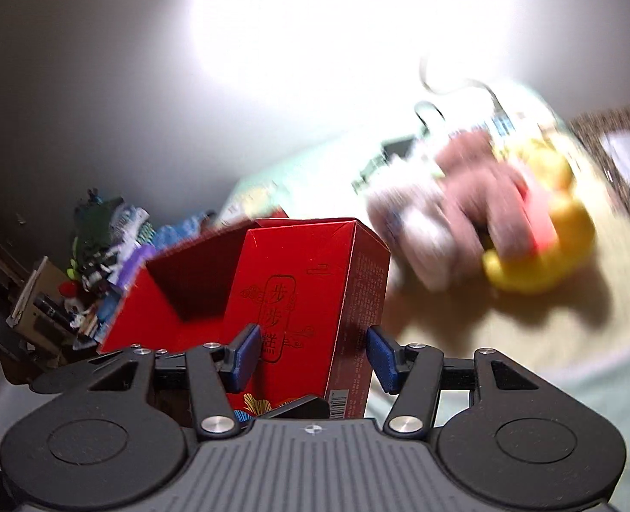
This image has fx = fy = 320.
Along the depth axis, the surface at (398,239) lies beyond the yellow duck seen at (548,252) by 7.2 cm.
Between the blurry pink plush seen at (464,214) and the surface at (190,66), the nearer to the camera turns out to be the blurry pink plush seen at (464,214).
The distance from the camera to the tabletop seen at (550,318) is 24.3 cm.
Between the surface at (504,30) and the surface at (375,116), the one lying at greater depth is the surface at (375,116).
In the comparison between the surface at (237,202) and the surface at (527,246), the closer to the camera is the surface at (527,246).
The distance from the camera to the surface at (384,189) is 29.0 cm.
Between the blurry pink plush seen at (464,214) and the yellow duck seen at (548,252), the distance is 8.4 cm.
